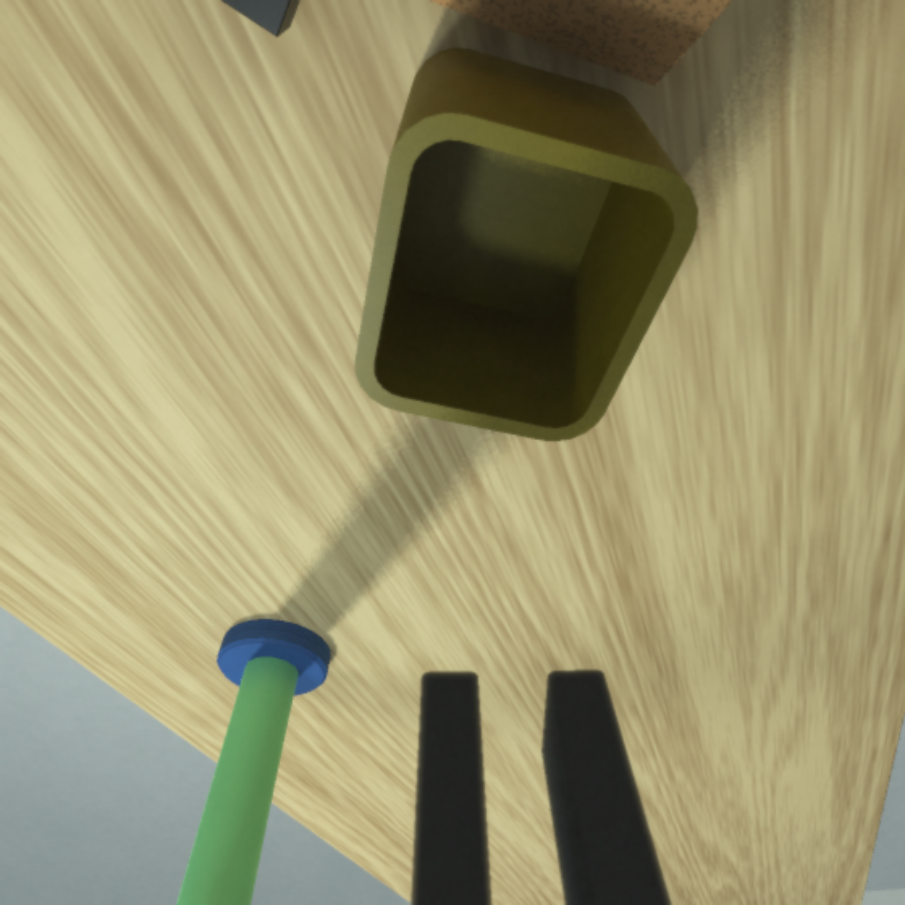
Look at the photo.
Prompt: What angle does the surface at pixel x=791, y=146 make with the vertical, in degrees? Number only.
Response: 90

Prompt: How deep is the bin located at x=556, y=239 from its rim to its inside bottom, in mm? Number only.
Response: 86

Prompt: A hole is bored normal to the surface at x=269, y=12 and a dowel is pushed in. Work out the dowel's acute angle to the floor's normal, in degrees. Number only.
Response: 0

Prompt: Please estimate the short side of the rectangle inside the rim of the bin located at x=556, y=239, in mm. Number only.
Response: 83

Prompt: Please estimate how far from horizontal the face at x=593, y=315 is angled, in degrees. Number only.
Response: 90

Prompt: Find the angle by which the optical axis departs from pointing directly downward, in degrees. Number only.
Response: 42

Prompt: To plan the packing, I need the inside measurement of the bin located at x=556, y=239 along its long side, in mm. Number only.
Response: 94

